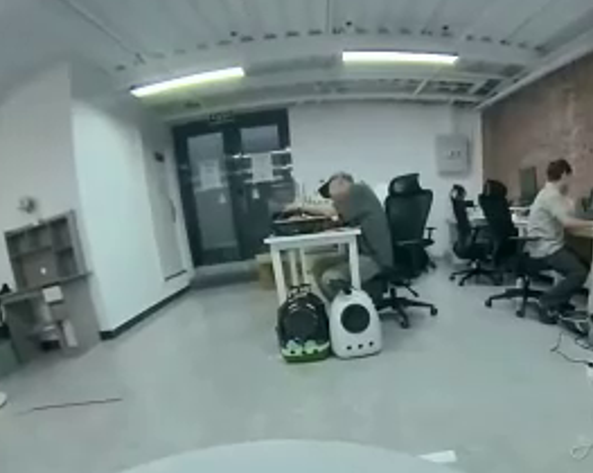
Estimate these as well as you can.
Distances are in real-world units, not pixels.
Give me the direct distance from the point at (377, 131) to the point at (242, 271).

2.55 m

How far off is the point at (91, 343) from whoever took this picture?

2.84 m

Can you tell how far the point at (242, 271) is from the camera?

4.86 m

Report the depth value at the point at (379, 253).

2.10 m

Which is at a greater distance from the camera, the point at (377, 131) or the point at (167, 451)?

The point at (377, 131)

How much more depth does the point at (143, 273) have than the point at (483, 257)?

0.70 m

